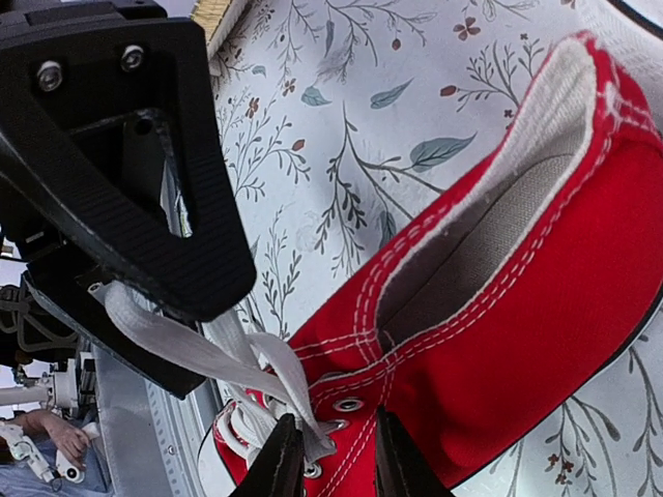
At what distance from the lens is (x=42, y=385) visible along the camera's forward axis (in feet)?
2.365

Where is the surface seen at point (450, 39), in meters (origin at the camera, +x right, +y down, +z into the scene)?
(0.056, -0.099, 0.144)

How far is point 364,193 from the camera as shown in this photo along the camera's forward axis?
6.64 inches

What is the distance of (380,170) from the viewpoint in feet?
0.536

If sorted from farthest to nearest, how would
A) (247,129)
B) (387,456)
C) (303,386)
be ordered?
(247,129) > (303,386) > (387,456)

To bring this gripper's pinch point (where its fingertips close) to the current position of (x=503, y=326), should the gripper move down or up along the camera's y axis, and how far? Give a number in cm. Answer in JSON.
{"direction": "up", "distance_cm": 3.3}

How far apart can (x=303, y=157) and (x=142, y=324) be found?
152 millimetres

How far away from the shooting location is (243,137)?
263mm

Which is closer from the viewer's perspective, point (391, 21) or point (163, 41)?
point (163, 41)

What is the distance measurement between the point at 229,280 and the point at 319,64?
19.4cm

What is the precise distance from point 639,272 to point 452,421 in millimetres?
62

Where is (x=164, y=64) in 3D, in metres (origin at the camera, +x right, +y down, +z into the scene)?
(-0.042, -0.045, 0.072)

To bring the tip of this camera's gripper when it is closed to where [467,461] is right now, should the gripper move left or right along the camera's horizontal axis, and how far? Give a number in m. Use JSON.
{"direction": "right", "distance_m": 0.038}

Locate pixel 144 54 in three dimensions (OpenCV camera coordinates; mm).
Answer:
(-46, -47, 69)

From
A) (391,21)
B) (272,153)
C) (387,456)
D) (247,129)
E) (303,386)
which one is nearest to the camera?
(387,456)

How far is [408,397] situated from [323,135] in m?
0.151

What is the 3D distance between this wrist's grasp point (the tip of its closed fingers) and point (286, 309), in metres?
0.107

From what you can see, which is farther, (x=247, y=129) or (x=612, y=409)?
(x=247, y=129)

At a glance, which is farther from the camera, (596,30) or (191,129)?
(596,30)

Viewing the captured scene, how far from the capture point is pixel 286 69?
0.782 ft

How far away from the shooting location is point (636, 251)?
0.055m

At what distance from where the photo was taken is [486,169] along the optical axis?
0.061m

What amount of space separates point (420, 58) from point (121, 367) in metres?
0.535

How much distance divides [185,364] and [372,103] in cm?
15.2

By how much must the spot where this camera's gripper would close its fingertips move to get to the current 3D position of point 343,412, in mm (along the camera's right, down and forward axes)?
(2, -1, 6)

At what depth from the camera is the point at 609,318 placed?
0.200ft

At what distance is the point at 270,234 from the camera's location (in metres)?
0.216
